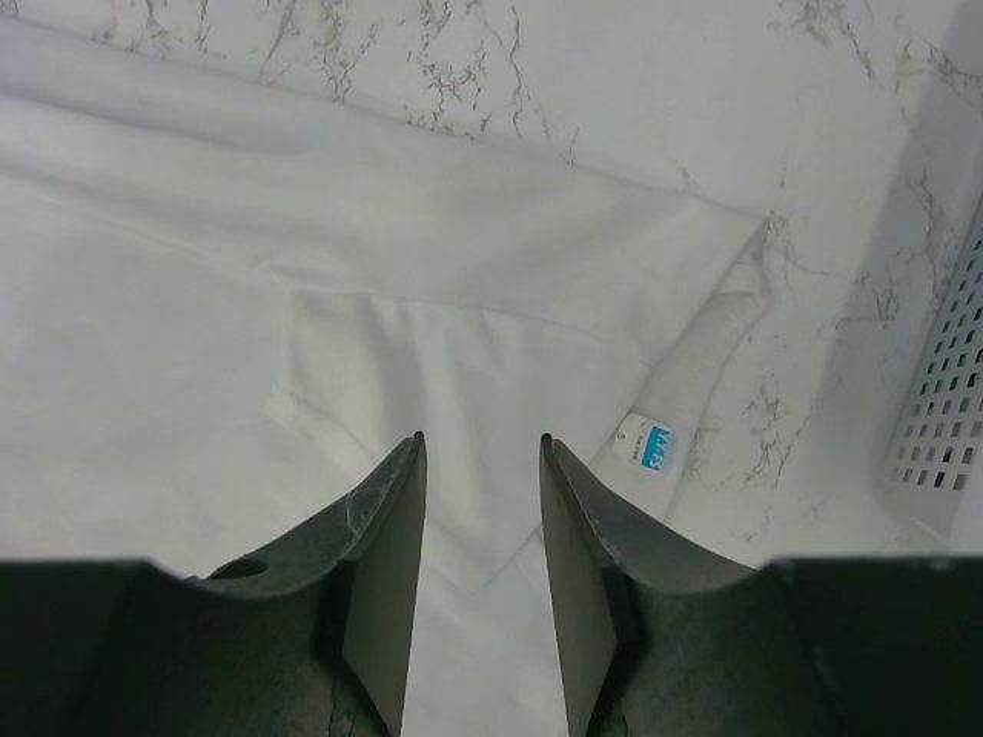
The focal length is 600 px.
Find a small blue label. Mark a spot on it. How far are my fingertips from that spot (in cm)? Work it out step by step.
Where the fingertips would meet: pixel (481, 453), depth ~ 14.9 cm
Small blue label: pixel (656, 446), depth ~ 29.8 cm
Forward = object depth - fingertip depth = 29.8 - 14.9 = 14.9 cm
Right of the fingertips ~ 8.5 cm
Down from the fingertips ~ 1.7 cm
Total distance = sqrt(forward**2 + right**2 + down**2) = sqrt(14.9**2 + 8.5**2 + 1.7**2) = 17.2 cm
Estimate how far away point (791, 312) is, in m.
0.301
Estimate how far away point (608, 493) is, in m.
0.106
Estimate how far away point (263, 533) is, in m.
0.299
